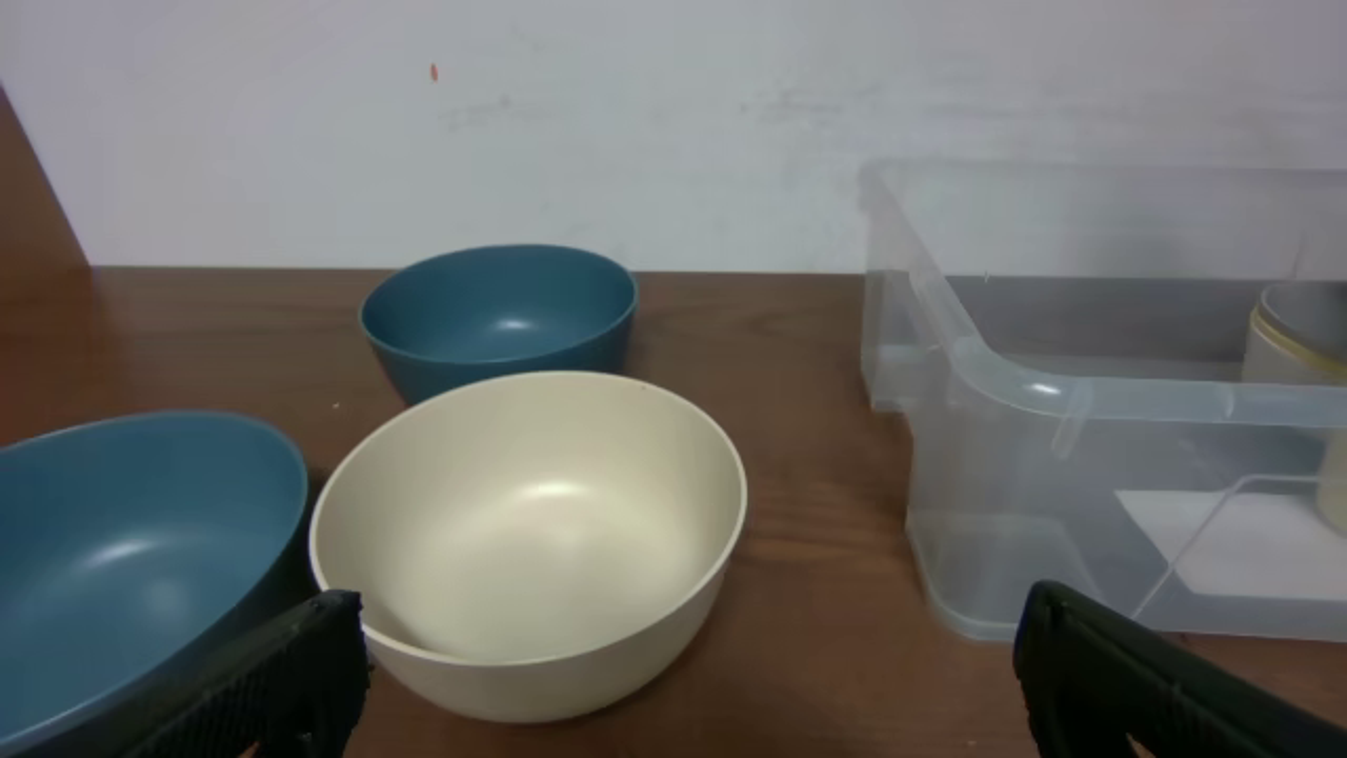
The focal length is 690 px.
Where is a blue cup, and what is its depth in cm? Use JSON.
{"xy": [512, 308], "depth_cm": 49.4}
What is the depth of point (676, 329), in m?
0.52
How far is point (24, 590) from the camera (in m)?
0.30
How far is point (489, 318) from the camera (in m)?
0.49
